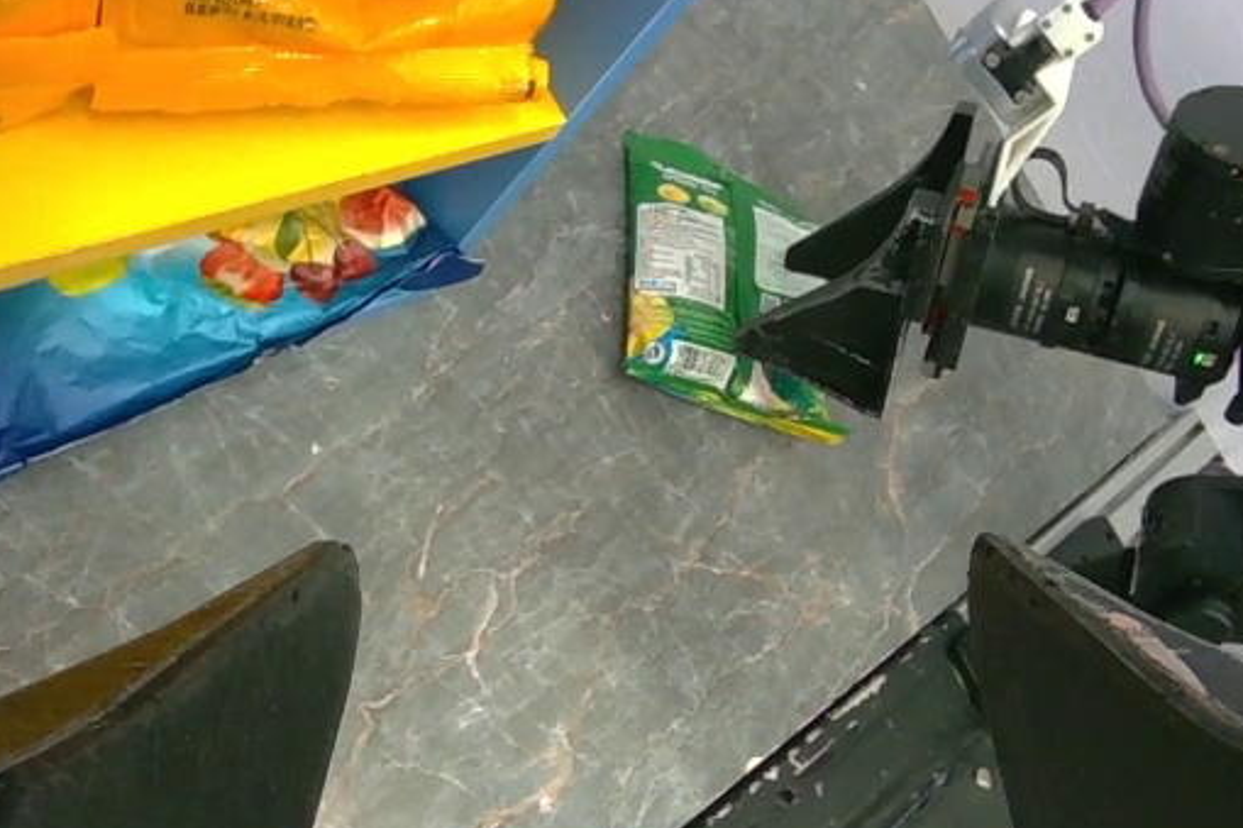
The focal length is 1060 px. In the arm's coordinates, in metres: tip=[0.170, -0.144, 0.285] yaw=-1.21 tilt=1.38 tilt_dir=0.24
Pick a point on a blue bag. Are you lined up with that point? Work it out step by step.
Blue bag: at (81, 348)
Spot straight below the gripper: (226, 780)
Offset right in the image ≈ -0.078 m
Offset up in the image ≈ 0.126 m
Image right, in the arm's axes = (cos(yaw), sin(yaw)) = (cos(-1.21), sin(-1.21)) = (0.353, -0.936)
Image up, in the arm's axes = (-sin(yaw), cos(yaw)) = (0.936, 0.353)
Move = offset right · image right + offset up · image up = -0.078 · (0.353, -0.936) + 0.126 · (0.936, 0.353) = (0.090, 0.117) m
New position = tip + move = (0.170, -0.144) + (0.090, 0.117) = (0.260, -0.027) m
Length of the move = √(0.090² + 0.117²) = 0.148 m
Lined up (within 0.02 m)? 0.148 ≥ 0.02, so no
